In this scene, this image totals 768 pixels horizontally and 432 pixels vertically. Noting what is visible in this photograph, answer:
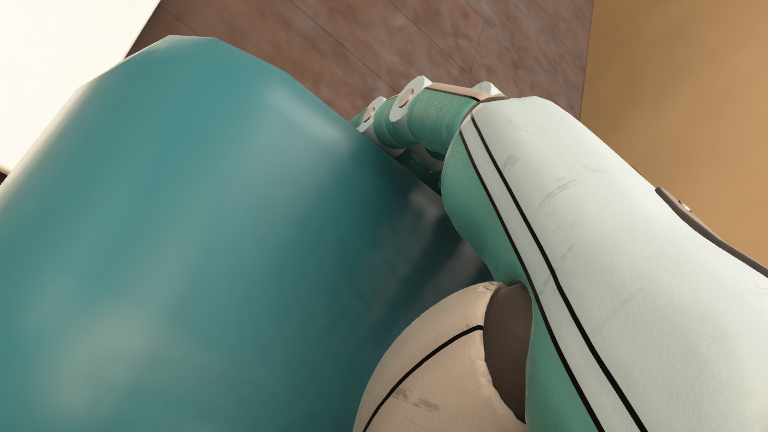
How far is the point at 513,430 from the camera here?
9.7 cm

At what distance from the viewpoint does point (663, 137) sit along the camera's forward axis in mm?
1599

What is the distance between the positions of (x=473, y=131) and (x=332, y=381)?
0.063 meters

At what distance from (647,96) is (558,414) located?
1.819 m

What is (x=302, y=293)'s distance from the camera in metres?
0.150

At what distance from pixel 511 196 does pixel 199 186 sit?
0.070 meters

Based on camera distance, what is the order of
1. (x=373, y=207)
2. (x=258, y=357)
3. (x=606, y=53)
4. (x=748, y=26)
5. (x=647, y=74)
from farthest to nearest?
1. (x=606, y=53)
2. (x=647, y=74)
3. (x=748, y=26)
4. (x=373, y=207)
5. (x=258, y=357)

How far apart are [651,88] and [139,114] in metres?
1.794

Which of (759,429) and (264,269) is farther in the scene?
(264,269)

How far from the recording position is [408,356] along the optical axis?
105 millimetres

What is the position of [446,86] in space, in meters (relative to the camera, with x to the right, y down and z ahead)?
(0.016, -0.033, 0.170)

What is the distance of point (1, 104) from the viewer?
485mm

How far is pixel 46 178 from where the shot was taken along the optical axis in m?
0.139

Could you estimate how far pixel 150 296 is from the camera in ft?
0.417

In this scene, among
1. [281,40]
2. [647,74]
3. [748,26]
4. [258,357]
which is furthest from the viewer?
[647,74]

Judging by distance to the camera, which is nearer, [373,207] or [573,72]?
[373,207]

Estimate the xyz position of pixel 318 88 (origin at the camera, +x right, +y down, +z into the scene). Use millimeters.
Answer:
(-73, -142, 734)

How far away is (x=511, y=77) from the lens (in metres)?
1.007

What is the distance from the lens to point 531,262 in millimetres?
100

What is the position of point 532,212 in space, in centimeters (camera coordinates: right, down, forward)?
(2.4, -0.1, 10.6)

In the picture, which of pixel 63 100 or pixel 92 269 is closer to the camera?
pixel 92 269

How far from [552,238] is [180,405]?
0.076 meters
